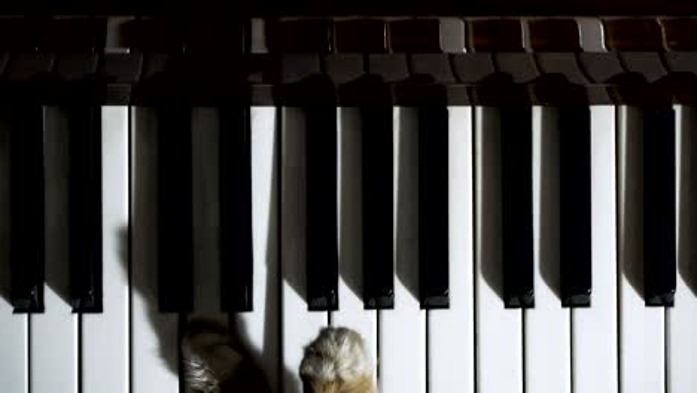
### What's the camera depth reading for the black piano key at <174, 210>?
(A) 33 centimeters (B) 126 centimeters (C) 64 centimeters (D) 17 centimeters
C

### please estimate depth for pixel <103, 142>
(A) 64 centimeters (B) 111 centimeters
A

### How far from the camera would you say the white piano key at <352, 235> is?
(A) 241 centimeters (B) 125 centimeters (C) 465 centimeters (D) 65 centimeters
D

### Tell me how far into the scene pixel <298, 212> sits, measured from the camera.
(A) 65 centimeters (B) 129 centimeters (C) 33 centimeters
A

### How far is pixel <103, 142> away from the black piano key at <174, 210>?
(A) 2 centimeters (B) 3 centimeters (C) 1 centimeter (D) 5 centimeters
D

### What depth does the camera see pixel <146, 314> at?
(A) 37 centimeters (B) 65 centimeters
B

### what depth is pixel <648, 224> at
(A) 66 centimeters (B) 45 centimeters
A

